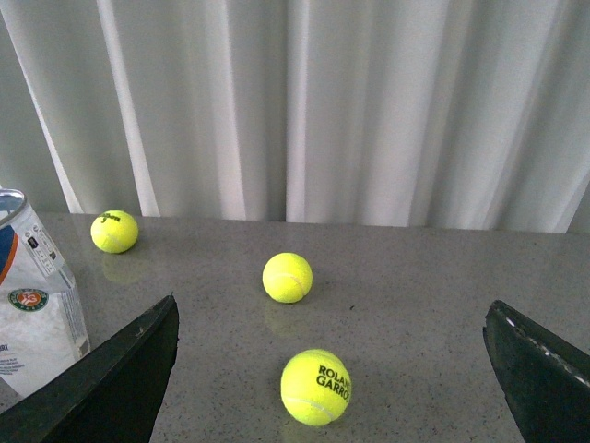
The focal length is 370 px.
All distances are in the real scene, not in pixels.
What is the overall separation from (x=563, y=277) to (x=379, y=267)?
298 millimetres

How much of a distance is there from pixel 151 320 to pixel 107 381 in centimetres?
1.8

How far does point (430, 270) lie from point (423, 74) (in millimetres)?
308

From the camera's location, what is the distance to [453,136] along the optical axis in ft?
2.177

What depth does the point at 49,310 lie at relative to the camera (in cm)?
31.3

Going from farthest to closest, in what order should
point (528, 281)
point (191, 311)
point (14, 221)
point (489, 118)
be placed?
1. point (489, 118)
2. point (528, 281)
3. point (191, 311)
4. point (14, 221)

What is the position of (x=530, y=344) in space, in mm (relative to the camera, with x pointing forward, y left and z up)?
(81, -52, -26)

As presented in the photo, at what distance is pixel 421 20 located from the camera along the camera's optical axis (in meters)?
0.522

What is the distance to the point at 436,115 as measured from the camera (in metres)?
0.624

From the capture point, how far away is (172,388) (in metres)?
0.393

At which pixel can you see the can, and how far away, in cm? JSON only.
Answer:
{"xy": [37, 309], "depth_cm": 30.7}

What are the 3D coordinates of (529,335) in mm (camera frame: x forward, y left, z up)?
(82, -53, -25)

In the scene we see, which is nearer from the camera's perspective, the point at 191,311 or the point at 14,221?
the point at 14,221

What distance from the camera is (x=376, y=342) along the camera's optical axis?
457mm

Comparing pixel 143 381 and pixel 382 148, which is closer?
pixel 143 381

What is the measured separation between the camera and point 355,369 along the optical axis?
42.1 centimetres

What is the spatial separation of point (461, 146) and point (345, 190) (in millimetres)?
226

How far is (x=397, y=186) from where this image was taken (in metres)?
0.677

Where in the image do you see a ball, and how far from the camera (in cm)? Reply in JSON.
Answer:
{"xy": [314, 386], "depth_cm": 33.3}
